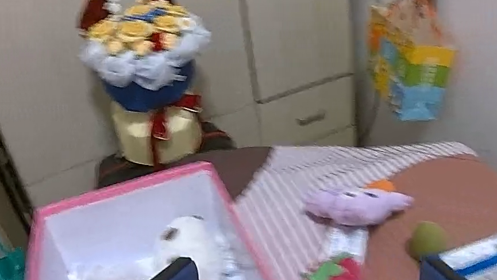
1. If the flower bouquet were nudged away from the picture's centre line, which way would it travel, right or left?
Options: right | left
left
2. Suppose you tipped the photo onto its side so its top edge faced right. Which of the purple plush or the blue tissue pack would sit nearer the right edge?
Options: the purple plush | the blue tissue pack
the purple plush
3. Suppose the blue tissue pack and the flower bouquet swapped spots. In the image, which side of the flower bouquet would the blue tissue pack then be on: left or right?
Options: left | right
left
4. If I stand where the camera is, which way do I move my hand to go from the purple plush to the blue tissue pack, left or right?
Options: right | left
right
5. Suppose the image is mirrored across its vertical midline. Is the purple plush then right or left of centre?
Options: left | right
left
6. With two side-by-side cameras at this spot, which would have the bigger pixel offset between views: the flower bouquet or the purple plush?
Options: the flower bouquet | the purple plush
the purple plush
